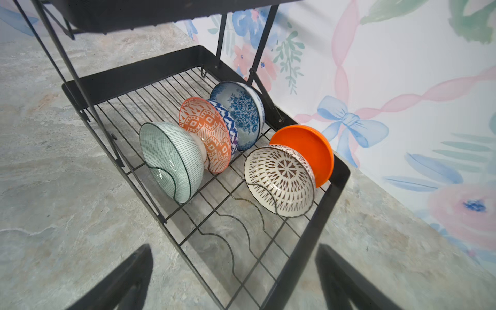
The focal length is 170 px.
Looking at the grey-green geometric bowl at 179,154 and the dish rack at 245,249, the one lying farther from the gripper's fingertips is the dish rack.
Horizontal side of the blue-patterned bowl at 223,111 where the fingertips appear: right
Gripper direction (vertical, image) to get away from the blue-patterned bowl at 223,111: down.
